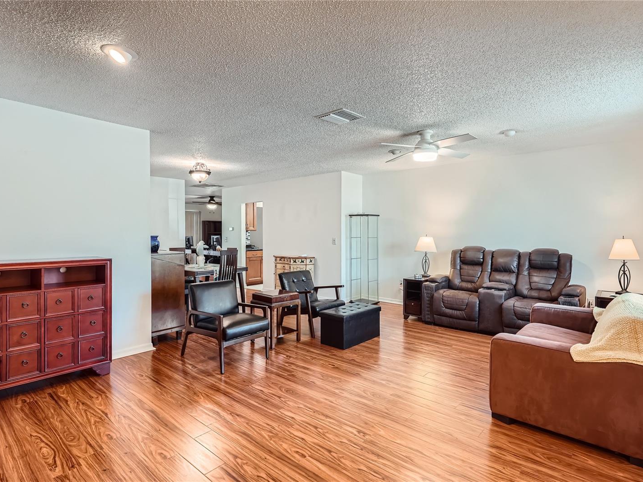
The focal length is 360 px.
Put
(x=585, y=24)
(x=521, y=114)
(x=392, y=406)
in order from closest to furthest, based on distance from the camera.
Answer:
(x=585, y=24) → (x=392, y=406) → (x=521, y=114)

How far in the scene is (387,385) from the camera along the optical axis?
3.20m

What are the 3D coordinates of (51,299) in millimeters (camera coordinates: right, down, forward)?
(-2314, 500, 3142)

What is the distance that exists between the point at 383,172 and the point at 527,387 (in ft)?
16.7

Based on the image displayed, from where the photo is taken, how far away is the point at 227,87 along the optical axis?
117 inches

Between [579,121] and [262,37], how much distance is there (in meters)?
3.46

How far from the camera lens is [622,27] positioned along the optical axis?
81.1 inches

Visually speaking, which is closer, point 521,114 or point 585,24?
point 585,24

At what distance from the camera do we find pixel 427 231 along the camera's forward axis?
21.2 feet

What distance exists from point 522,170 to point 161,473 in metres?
5.74

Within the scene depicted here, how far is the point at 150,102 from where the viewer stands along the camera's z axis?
3.29 m

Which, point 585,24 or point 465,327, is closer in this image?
point 585,24

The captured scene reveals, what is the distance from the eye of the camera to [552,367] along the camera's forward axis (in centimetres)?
233

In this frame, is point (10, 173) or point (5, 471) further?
point (10, 173)

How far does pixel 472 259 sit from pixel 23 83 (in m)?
5.59

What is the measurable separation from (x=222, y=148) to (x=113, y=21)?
3053mm

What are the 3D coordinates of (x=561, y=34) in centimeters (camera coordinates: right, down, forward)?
(144, -124, 213)

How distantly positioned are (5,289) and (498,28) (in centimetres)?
419

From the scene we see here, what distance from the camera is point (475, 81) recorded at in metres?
2.80

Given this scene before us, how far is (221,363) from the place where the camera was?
3.49m

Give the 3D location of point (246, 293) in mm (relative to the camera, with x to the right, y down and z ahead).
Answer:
(-1676, 1178, 8158)

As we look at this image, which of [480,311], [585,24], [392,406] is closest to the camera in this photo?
[585,24]

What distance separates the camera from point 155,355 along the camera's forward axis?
4024 mm
